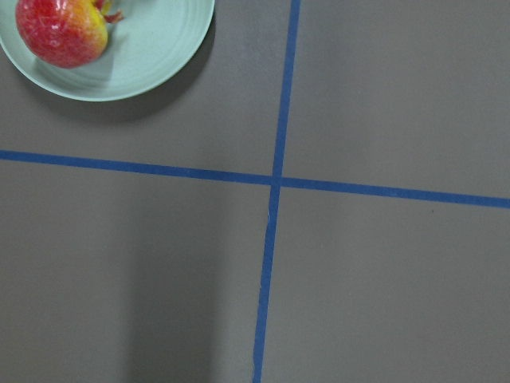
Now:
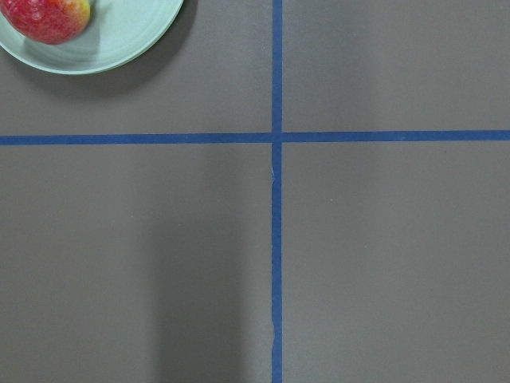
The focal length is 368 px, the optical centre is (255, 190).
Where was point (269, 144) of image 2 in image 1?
[268, 187]
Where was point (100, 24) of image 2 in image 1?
[115, 52]
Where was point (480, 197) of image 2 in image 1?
[461, 258]
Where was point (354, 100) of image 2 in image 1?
[352, 153]
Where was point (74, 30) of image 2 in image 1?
[89, 58]
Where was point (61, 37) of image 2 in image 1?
[76, 63]
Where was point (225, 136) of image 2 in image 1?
[227, 175]
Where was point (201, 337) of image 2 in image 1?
[182, 370]
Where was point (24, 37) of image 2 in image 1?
[36, 56]
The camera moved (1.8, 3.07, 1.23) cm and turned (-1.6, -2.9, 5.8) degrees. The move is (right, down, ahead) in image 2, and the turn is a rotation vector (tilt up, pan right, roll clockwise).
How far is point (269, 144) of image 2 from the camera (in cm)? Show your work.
Same point in image 1: (268, 187)
Lens distortion: small
Without the rotation = (268, 187) rotated by (1.6, 2.9, -5.8) degrees = (286, 174)
Shift in y = 174 - 144 = 30 px
Pixels from centre = 174 - 190 = -16 px
Depth = (focal length * move down - pixels from centre * move ahead) / shift = (368 * 3.07 - (-16) * 1.23) / 30 = (1129.76 - (-19.68)) / 30 = 1149.44 / 30 = 38.3 cm
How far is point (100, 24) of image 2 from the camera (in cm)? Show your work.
Same point in image 1: (115, 52)
Lens distortion: small
Without the rotation = (115, 52) rotated by (1.6, 2.9, -5.8) degrees = (121, 57)
Shift in y = 57 - 24 = 33 px
Pixels from centre = 57 - 190 = -133 px
Depth = (focal length * move down - pixels from centre * move ahead) / shift = (368 * 3.07 - (-133) * 1.23) / 33 = (1129.76 - (-163.59)) / 33 = 1293.35 / 33 = 39.2 cm
